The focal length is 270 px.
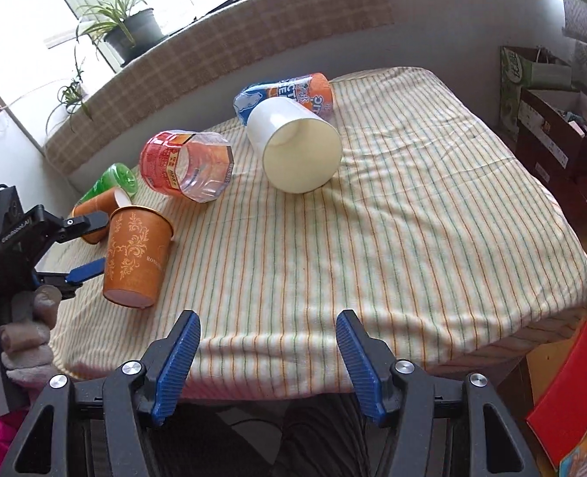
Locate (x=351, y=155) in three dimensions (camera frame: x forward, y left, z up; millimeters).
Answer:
(253, -58, 81)

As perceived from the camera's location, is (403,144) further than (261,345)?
Yes

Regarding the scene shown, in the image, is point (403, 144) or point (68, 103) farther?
point (68, 103)

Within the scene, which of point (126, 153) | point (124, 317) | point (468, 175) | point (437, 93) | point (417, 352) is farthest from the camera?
point (126, 153)

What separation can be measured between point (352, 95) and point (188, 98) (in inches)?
13.92

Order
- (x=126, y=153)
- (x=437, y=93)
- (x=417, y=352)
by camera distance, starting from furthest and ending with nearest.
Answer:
(x=126, y=153)
(x=437, y=93)
(x=417, y=352)

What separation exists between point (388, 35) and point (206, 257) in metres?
0.524

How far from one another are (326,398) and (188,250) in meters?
0.278

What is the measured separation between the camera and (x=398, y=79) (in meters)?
0.314

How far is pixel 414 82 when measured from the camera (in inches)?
12.15

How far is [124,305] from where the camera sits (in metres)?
0.217

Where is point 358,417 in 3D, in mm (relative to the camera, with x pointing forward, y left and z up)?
(315, -100, -253)

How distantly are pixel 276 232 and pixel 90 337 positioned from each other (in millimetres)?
248

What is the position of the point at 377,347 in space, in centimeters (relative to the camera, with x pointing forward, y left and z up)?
(8.9, -3.1, -3.9)

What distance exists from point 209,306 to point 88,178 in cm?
67.6

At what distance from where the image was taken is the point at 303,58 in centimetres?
43.7

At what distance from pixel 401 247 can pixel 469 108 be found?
59.7 centimetres

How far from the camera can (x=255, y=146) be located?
0.236 m

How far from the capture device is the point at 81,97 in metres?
0.398

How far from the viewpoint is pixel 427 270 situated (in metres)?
0.164

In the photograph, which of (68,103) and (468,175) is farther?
(68,103)

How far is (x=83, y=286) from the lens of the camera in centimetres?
29.4

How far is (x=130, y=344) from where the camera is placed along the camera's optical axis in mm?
207
